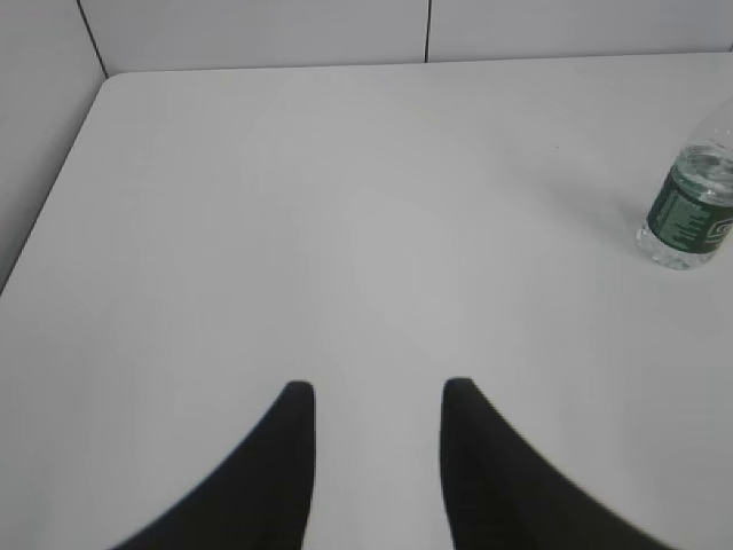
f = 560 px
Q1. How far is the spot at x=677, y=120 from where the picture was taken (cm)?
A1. 62.1 cm.

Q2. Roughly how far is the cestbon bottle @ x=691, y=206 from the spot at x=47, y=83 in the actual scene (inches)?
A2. 23.9 in.

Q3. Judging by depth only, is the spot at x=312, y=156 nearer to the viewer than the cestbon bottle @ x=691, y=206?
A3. No.

